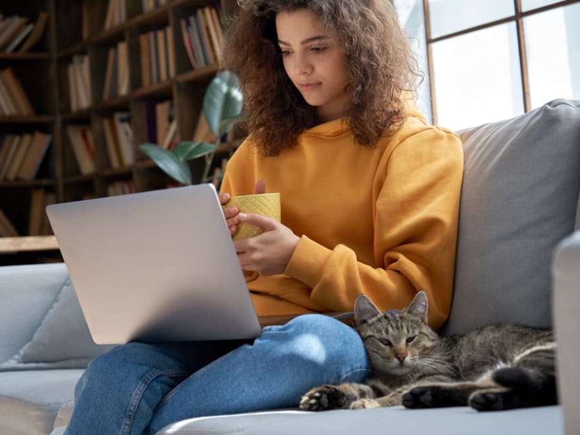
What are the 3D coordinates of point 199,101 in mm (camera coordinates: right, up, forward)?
(-498, 641, 4021)

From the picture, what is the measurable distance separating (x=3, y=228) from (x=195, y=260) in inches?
158

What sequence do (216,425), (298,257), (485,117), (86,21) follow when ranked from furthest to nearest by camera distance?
(86,21), (485,117), (298,257), (216,425)

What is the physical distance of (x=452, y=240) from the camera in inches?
61.3

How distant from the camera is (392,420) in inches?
37.1

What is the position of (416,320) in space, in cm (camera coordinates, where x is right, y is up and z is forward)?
(25, -21, 145)

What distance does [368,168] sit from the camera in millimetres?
1639

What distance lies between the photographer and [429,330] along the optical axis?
147 centimetres

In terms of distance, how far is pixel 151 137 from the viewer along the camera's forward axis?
4276 mm

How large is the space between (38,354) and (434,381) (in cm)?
132

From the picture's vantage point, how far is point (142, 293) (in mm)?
1251

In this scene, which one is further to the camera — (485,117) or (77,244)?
(485,117)

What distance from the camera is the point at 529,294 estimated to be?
1.40 metres

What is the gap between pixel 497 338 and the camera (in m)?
1.36

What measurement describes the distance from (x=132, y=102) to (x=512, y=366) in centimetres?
354

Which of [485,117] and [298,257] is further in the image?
[485,117]

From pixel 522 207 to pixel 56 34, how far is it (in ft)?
13.8

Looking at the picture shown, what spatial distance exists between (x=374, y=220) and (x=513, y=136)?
0.35 meters

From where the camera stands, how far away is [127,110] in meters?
4.58

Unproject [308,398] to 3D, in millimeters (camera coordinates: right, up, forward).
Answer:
(30, -299, 1199)

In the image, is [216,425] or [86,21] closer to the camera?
[216,425]

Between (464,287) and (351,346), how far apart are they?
0.33 metres

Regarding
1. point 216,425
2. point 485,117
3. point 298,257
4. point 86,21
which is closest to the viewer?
point 216,425
